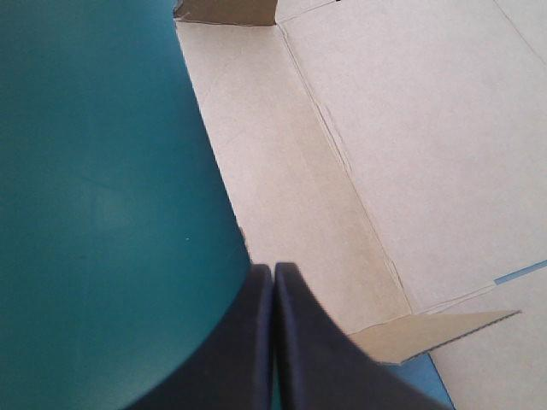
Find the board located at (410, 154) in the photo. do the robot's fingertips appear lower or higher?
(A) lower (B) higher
A
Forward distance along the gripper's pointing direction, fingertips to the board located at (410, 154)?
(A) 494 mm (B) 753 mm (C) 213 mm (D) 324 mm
C
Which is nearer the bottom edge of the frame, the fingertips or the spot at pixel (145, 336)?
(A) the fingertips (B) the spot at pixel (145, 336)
B
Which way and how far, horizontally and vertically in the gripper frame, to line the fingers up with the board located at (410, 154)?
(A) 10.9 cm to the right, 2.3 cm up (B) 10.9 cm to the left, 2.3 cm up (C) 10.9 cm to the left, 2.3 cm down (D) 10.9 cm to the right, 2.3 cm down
D
